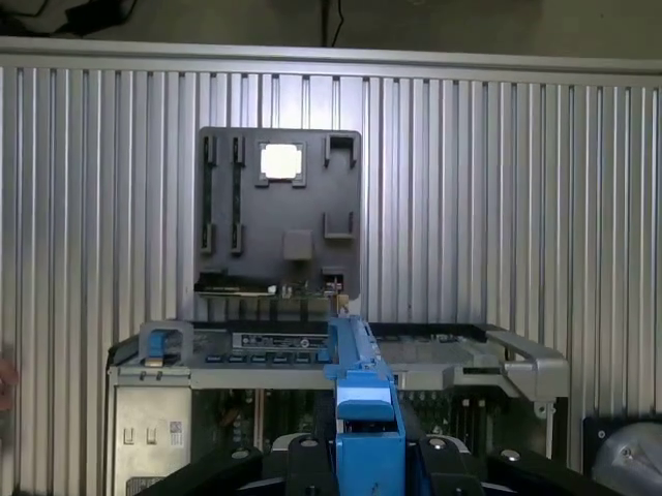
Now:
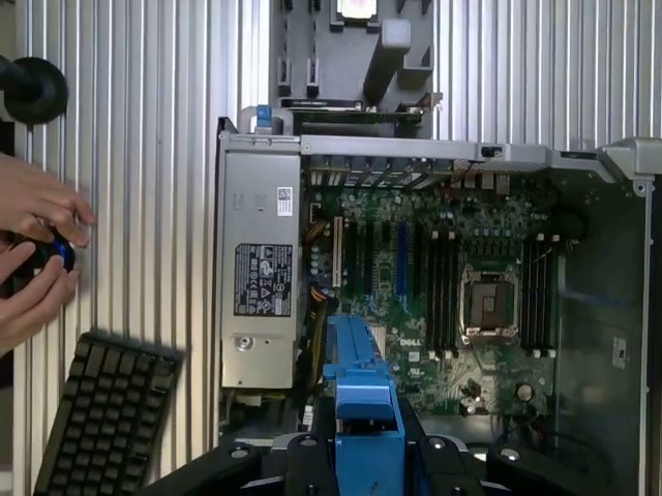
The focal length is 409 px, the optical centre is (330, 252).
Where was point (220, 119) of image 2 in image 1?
[111, 351]
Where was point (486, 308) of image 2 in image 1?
hidden
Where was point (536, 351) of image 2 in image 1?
out of view
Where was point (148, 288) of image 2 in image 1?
[73, 449]
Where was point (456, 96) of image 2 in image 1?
[385, 251]
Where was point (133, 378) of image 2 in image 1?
out of view
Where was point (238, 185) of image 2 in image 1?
[128, 418]
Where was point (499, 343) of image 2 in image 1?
out of view
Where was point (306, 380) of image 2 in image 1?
out of view
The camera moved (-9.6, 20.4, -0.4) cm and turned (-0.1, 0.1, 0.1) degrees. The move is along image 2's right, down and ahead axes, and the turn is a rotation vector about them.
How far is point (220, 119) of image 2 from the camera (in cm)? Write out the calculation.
Same point in image 1: (111, 351)
Lens distortion: small
With the camera's turn undone = (111, 351) rotated by (0.1, -0.1, -0.1) degrees = (110, 351)
Disparity in y = 351 - 119 = 232 px
Pixels from centre = 351 - 252 = 99 px
Depth = (focal length · move down - pixels from centre · move ahead) / disparity = (409 · 20.4 - 99 · (-0.4)) / 232 = (8343.6 - (-39.6)) / 232 = 8383.2 / 232 = 36.1 cm
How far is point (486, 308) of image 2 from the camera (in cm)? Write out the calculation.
Same point in image 1: hidden, so can't triangulate
Estimated depth ≈ 51.9 cm
